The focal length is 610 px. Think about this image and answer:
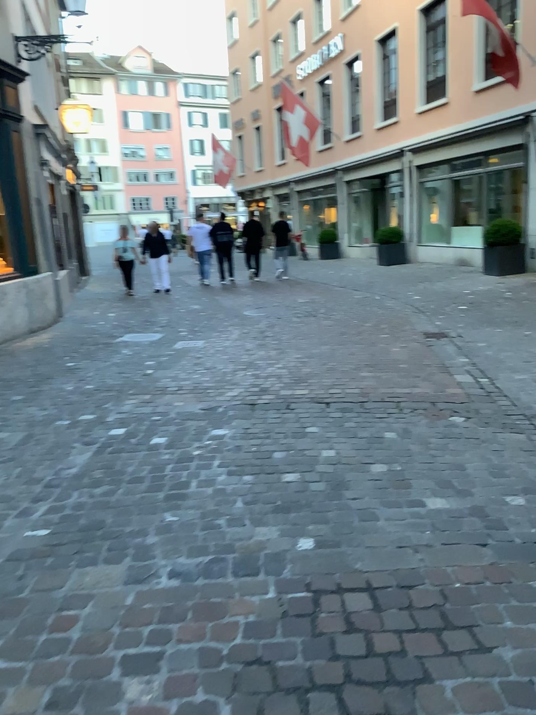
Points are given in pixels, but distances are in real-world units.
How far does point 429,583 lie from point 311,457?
1.24 m

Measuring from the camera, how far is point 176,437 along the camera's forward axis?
12.2ft

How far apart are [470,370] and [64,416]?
3.12 meters

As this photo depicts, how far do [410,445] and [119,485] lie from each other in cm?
157

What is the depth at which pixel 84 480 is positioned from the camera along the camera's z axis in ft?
10.4

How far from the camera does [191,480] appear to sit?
308 centimetres

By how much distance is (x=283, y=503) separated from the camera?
2.77 meters

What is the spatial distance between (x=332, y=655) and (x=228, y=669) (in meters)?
0.30

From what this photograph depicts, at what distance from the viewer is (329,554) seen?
233 cm

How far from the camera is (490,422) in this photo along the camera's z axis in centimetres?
368

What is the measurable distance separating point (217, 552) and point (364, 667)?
2.68 ft

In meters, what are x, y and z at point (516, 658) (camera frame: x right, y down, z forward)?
(0.70, 0.85, 1.74)

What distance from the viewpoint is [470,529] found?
2.47 m

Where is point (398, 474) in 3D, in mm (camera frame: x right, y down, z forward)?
(642, 575, 3012)

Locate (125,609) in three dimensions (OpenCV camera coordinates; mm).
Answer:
(-479, 845, 2062)

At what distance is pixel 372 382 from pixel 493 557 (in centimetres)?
249

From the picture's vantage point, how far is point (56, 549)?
2.49 m

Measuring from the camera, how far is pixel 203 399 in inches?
176
